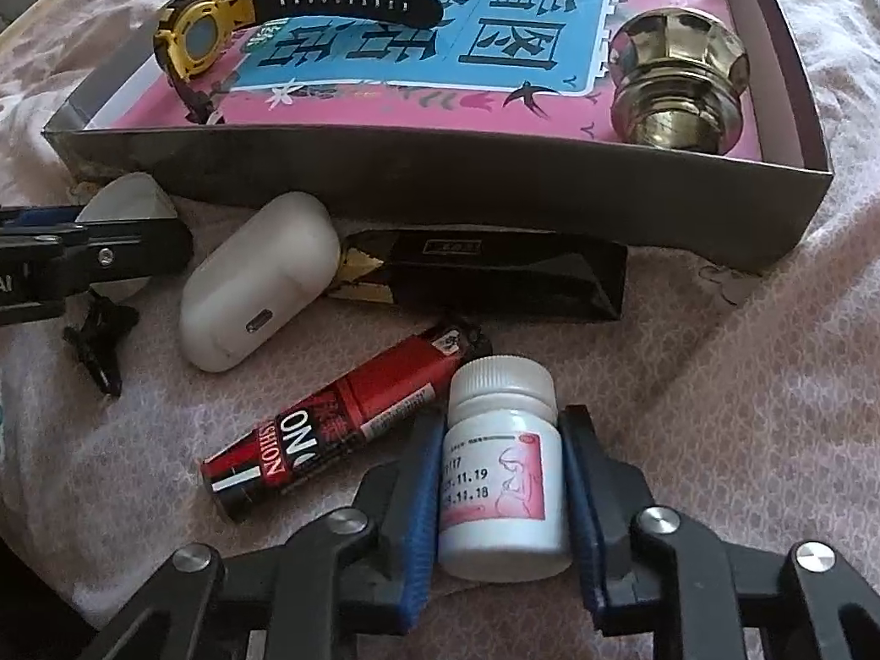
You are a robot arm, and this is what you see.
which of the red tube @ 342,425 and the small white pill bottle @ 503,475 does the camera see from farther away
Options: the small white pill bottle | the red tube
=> the red tube
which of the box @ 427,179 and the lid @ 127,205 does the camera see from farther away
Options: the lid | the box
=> the lid
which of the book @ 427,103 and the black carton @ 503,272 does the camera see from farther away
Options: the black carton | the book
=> the book
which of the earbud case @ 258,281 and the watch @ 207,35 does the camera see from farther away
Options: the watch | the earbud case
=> the watch
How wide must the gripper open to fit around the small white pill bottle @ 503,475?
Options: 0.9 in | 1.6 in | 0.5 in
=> 0.9 in
